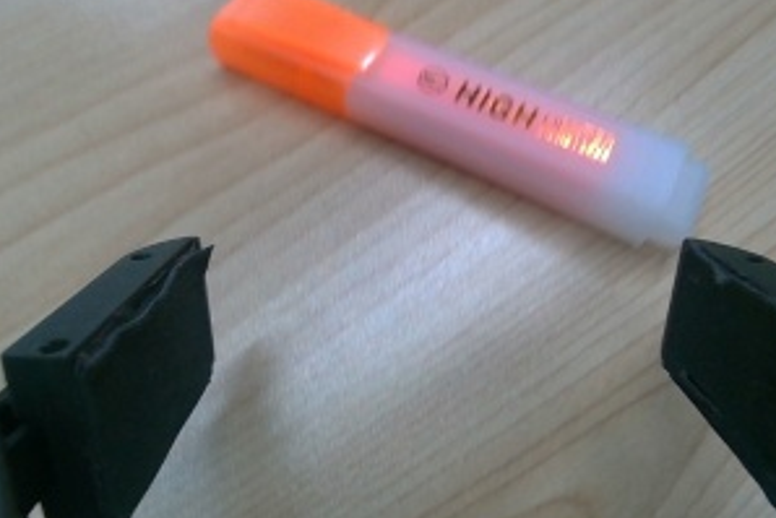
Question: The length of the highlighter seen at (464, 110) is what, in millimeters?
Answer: 119 millimeters

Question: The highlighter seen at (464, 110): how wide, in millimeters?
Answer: 23 millimeters

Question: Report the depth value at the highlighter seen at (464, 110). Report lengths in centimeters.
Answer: 12.5 centimeters

